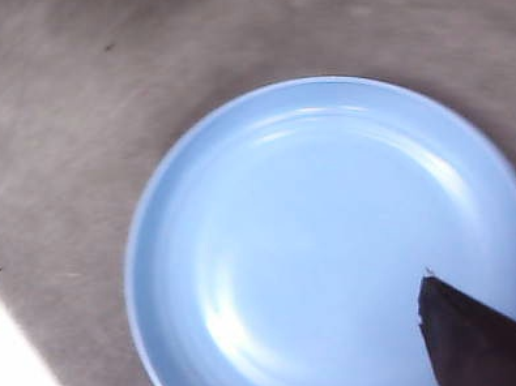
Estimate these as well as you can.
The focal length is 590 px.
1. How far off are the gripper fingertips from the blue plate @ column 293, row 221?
7.8 inches
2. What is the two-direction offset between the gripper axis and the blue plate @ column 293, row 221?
right by 1.9 inches, down by 2.9 inches
